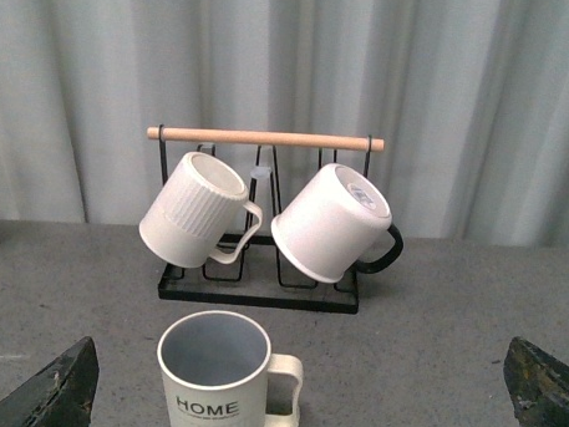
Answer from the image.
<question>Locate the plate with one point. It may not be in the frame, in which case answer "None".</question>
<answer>None</answer>
